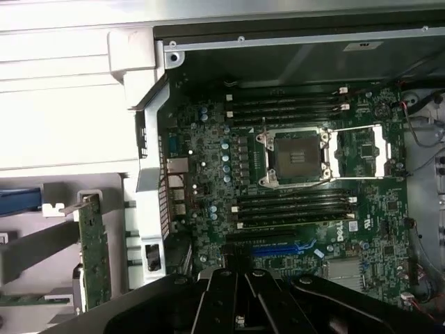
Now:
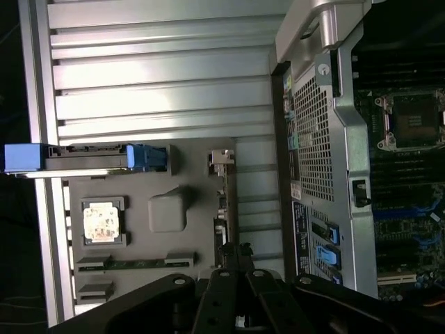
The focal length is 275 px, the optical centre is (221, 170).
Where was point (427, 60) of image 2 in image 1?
[308, 96]
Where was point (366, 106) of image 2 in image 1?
[245, 144]
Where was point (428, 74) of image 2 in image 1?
[310, 111]
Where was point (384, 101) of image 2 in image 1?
[265, 138]
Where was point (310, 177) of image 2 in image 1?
hidden
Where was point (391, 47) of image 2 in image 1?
[271, 84]
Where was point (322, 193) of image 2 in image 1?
hidden
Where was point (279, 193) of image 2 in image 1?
hidden
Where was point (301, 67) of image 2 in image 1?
hidden
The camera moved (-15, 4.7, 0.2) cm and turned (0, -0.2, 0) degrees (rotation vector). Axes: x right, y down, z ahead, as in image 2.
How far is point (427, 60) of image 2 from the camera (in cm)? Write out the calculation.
In image 1: (308, 96)
Lens distortion: small
Without the rotation = (308, 96) rotated by (0, 0.2, 0) degrees = (309, 96)
Parallax in x = 309 - 427 = -118 px
Pixels from centre = 309 - 221 = 88 px
Depth = (focal length * move right - pixels from centre * move ahead) / parallax = (275 * (-15) - 88 * 0.2) / (-118) = (-4125 - 17.6) / (-118) = -4142.6 / (-118) = 35.1 cm
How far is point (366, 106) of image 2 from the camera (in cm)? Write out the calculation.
In image 1: (245, 144)
Lens distortion: small
Without the rotation = (245, 144) rotated by (0, 0.2, 0) degrees = (246, 144)
Parallax in x = 246 - 366 = -120 px
Pixels from centre = 246 - 221 = 25 px
Depth = (focal length * move right - pixels from centre * move ahead) / parallax = (275 * (-15) - 25 * 0.2) / (-120) = (-4125 - 5) / (-120) = -4130 / (-120) = 34.4 cm
